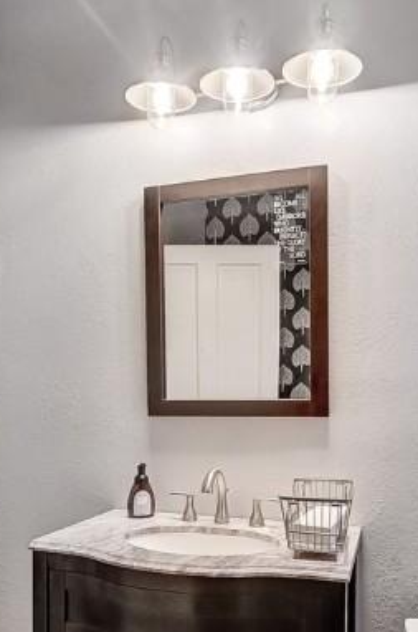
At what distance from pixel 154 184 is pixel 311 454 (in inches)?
37.2

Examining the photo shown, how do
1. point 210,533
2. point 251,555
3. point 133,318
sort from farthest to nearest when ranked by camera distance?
point 133,318, point 210,533, point 251,555

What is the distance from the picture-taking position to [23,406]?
2076 mm

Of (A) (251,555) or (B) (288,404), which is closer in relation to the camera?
(A) (251,555)

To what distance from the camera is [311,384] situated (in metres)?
1.72

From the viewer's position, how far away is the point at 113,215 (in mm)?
2033

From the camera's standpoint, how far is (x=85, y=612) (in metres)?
1.41

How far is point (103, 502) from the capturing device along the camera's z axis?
1940 mm

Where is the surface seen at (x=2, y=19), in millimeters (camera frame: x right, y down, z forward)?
(-688, -977, 2274)

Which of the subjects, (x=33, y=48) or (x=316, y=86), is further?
(x=33, y=48)

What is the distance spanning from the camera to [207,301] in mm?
1866

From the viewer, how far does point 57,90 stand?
7.11 feet

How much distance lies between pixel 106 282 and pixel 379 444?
974 millimetres

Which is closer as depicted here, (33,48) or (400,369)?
(400,369)

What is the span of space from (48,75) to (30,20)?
0.67 ft

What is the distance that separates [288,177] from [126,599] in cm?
119

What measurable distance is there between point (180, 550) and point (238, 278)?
0.78m

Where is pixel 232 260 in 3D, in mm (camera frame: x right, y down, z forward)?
(70, -153, 1854)

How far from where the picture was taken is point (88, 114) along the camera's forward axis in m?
2.11

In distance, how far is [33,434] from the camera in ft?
6.74

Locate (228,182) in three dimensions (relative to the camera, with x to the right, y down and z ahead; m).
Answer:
(0.06, -0.37, 1.87)

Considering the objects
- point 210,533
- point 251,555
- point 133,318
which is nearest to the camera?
point 251,555

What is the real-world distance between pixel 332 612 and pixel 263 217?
1.09m
